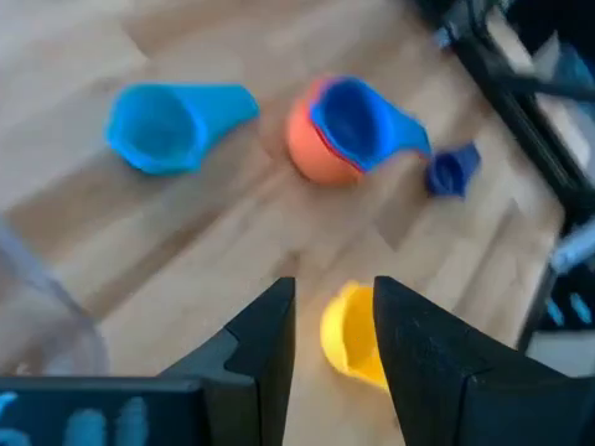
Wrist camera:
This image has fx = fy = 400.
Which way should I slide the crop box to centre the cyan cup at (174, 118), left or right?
left
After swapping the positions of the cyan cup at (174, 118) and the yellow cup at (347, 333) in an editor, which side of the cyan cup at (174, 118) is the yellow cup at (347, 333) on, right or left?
left
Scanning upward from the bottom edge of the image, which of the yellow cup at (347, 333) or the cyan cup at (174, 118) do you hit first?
the yellow cup
